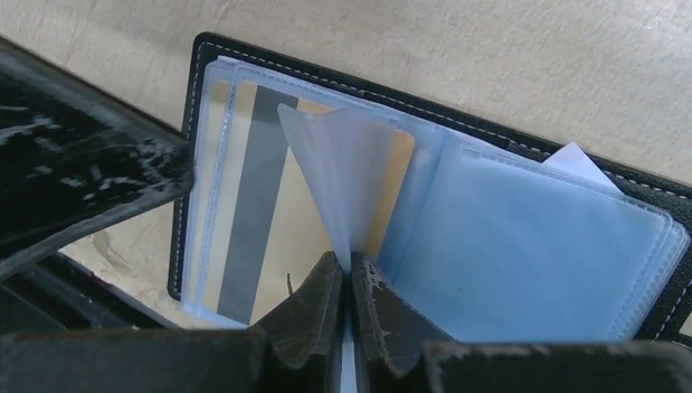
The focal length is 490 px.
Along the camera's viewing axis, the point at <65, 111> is 0.090 metres out.
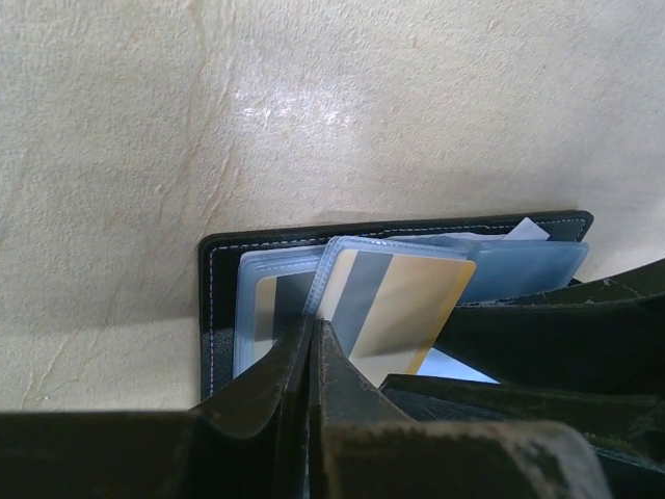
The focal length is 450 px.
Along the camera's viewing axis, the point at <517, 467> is 0.030 metres out.
